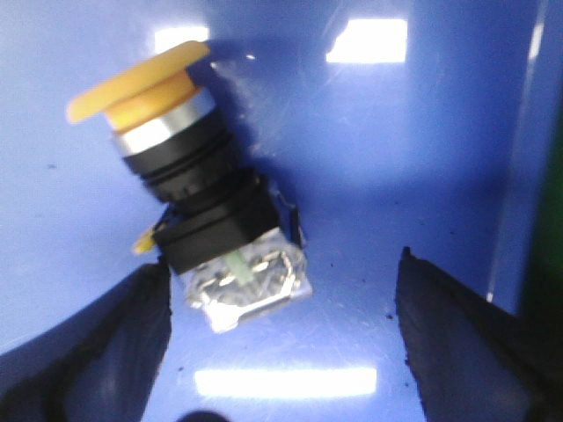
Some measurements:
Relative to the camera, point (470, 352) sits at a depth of 3 inches.
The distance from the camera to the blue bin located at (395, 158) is 5 inches.
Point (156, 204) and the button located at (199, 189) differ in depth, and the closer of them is the button located at (199, 189).
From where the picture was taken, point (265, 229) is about 5 inches away.
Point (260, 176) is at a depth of 5 inches.
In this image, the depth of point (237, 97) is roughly 5 inches.
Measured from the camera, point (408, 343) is 5 inches away.
